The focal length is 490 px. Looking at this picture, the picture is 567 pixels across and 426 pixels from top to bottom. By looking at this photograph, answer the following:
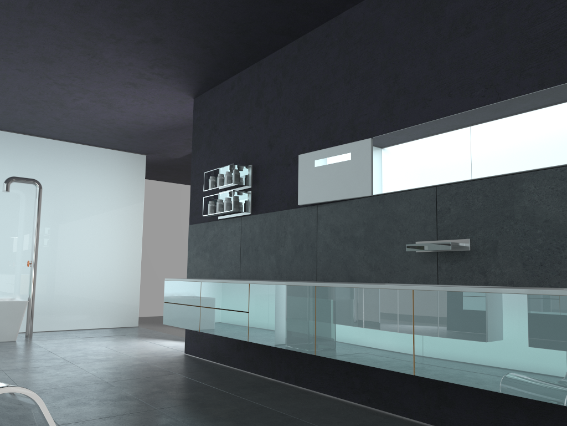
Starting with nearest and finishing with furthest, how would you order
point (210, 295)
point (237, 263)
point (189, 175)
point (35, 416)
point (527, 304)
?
point (35, 416)
point (527, 304)
point (210, 295)
point (237, 263)
point (189, 175)

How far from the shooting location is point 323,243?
4902 mm

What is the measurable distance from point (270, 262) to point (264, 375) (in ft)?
4.14

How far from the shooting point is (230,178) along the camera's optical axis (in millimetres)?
6106

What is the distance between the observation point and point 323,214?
16.2ft

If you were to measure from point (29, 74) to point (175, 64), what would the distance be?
209 centimetres

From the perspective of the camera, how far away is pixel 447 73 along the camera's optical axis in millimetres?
3933

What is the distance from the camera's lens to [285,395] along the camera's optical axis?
4706 mm

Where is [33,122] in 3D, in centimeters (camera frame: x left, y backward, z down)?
(446, -875, -180)

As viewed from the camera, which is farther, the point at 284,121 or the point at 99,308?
the point at 99,308

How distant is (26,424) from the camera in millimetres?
1262

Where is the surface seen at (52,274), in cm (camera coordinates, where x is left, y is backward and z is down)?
(452, -962, 99)

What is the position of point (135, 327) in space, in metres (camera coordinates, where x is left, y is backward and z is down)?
(3.15, -10.46, 2.21)

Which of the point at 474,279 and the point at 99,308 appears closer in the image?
the point at 474,279

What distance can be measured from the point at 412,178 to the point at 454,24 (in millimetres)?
1257

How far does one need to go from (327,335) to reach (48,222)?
25.5ft

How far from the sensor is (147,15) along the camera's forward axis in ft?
16.7

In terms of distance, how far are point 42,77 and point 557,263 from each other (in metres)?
6.62

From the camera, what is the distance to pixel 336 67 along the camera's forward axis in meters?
4.98

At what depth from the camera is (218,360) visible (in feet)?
20.8

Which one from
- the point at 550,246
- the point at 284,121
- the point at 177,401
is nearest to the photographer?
the point at 550,246

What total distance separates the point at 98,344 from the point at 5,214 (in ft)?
11.0

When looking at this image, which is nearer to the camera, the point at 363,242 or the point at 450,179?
the point at 450,179
